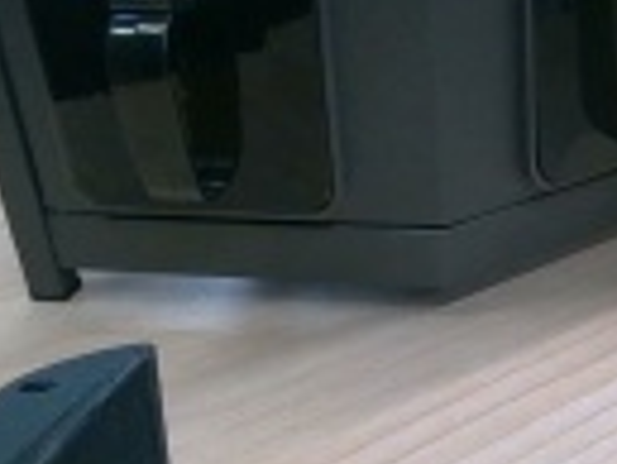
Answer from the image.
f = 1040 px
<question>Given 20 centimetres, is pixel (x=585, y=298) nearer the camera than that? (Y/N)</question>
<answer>N.</answer>
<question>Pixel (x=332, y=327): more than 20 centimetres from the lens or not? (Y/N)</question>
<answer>Y.</answer>
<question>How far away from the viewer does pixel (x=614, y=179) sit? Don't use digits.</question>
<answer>Thirty-four centimetres.</answer>
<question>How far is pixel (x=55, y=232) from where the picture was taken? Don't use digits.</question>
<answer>Thirty-five centimetres.</answer>
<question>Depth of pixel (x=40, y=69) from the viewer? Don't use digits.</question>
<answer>Thirty-two centimetres.</answer>
